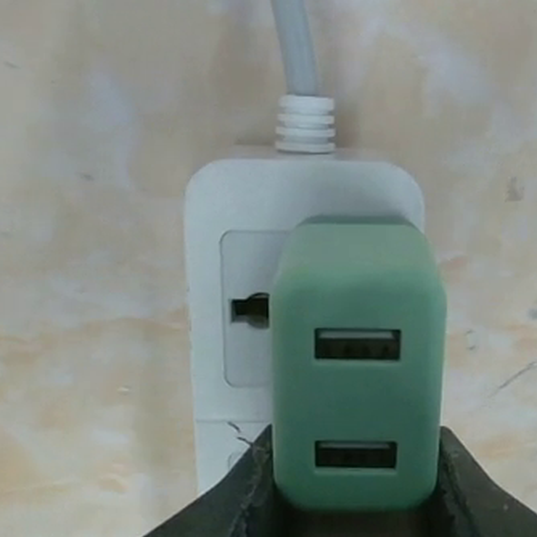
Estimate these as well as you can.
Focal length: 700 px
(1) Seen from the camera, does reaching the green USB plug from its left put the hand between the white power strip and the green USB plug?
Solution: yes
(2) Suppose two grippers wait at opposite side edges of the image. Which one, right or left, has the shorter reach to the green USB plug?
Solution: right
